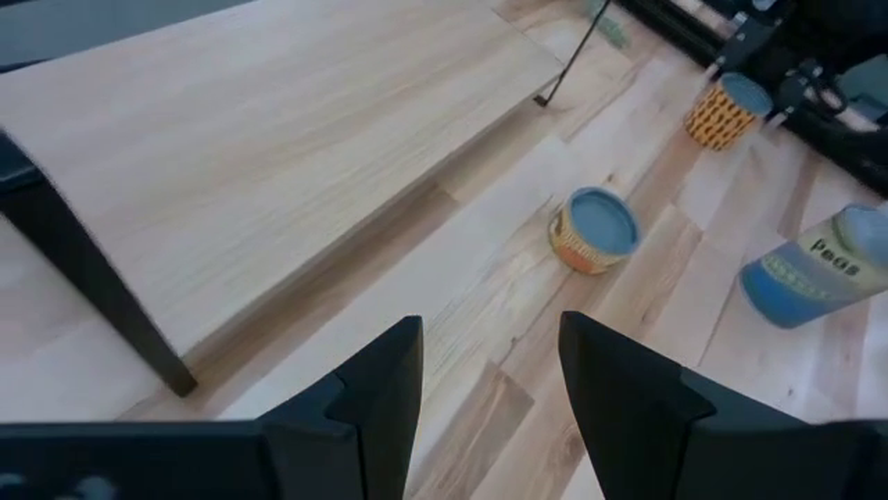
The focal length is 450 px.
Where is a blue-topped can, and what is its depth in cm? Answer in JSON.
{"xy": [822, 271], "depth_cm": 35.3}
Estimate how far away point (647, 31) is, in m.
0.624
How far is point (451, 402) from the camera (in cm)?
28.0
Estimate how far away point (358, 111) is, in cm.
31.5
